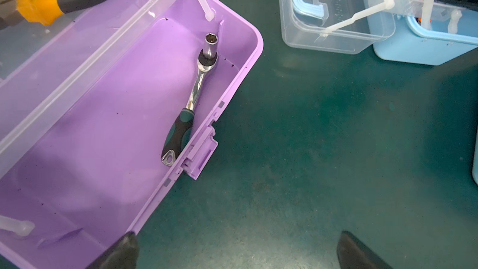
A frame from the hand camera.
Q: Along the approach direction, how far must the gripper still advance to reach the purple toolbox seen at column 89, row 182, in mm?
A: Approx. 108 mm.
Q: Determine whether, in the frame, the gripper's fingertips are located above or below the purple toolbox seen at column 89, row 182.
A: The gripper's fingertips appear below the purple toolbox seen at column 89, row 182 in the frame.
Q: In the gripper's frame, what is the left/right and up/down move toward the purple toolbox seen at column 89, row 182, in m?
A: Move 0.158 m left and 0.054 m down.
